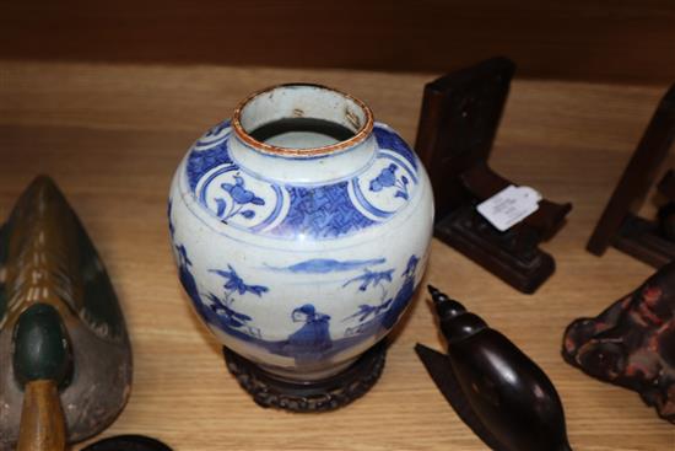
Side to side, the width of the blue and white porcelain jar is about 205 mm.
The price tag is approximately 34 mm in width.
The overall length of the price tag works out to 58 mm.
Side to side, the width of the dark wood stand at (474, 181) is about 127 mm.
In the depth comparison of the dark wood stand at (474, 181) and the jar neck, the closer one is the jar neck.
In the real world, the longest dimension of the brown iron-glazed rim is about 99 mm.
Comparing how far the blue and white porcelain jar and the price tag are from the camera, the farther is the price tag.
